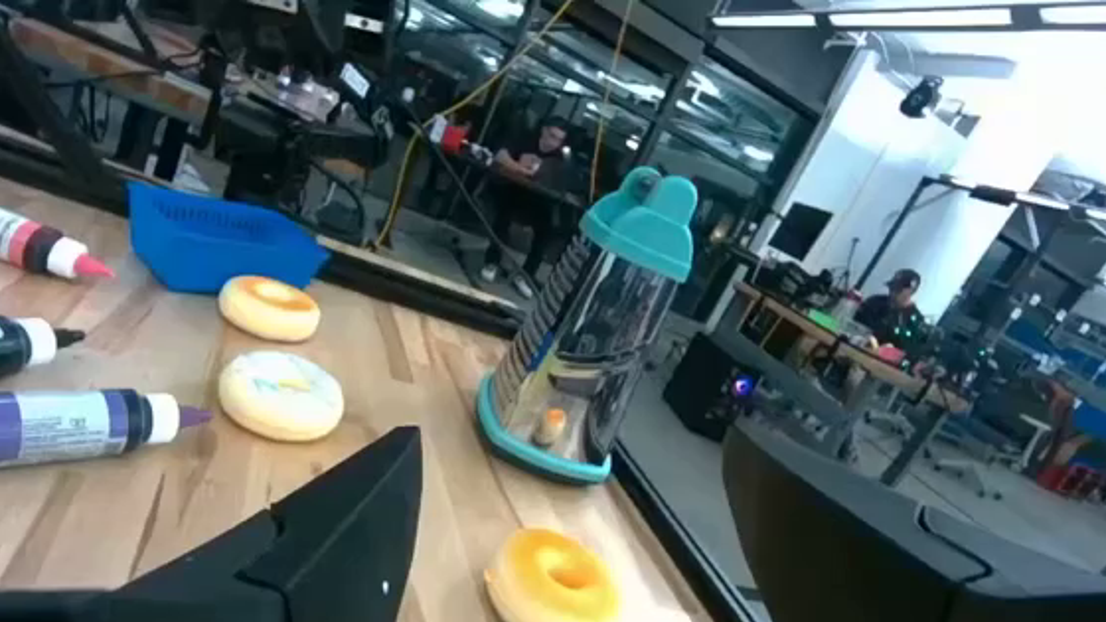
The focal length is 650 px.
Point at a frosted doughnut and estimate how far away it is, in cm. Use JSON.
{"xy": [279, 393], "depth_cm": 41.0}
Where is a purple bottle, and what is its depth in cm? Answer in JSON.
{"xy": [2, 427], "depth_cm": 28.6}
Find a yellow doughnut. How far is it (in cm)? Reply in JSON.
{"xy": [552, 583], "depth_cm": 35.7}
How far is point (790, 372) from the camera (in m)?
3.501
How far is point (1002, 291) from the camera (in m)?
4.019
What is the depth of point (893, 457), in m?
3.598
